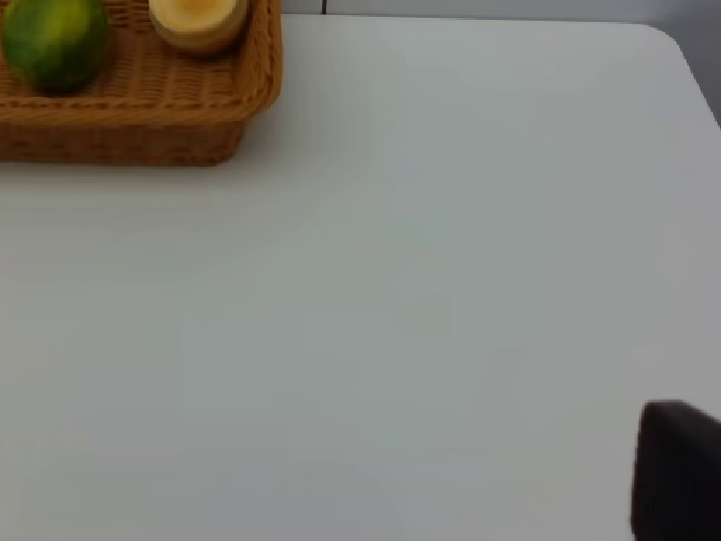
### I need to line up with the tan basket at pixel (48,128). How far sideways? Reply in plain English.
5.1 inches left or so.

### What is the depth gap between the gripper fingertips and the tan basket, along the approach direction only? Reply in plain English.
I'd say 14.9 inches.

